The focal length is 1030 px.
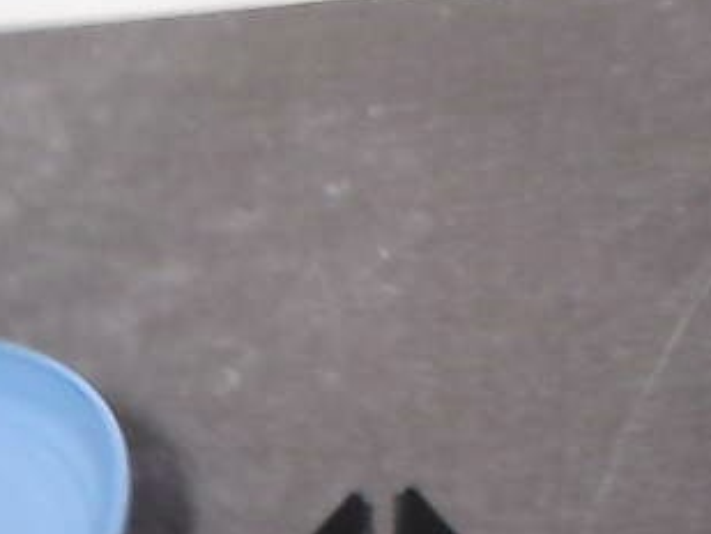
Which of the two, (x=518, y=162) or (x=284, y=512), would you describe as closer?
(x=284, y=512)

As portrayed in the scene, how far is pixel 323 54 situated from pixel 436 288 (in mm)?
276

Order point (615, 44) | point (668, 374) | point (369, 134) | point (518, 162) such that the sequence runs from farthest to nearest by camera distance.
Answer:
point (615, 44) > point (369, 134) > point (518, 162) > point (668, 374)

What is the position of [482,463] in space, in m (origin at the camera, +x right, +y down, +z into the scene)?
(0.038, 0.058, 0.306)

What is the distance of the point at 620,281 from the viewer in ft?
1.25

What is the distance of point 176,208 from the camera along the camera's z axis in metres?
0.47

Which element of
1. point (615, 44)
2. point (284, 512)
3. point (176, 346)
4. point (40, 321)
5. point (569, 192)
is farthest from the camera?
point (615, 44)

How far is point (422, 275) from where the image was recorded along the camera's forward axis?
39.9cm

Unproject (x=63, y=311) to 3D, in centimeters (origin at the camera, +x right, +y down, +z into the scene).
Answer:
(-11.4, 1.8, 40.8)

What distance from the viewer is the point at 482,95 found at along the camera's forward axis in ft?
1.78

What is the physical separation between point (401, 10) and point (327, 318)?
35.1 centimetres

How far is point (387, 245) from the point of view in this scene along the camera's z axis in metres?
0.42

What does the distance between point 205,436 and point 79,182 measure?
218 millimetres

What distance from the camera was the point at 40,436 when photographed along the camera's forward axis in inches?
12.68

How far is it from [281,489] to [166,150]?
0.26 m

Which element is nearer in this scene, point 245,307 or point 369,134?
point 245,307

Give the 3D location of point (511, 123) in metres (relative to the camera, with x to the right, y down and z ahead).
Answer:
(0.077, -0.071, 0.509)

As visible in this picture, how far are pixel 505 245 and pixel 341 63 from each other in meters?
0.24

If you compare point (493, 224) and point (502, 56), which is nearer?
point (493, 224)

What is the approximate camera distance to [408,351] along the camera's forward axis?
1.175 ft

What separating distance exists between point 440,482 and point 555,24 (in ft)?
1.29

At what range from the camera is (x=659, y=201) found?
16.81 inches

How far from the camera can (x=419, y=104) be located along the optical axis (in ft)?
1.78
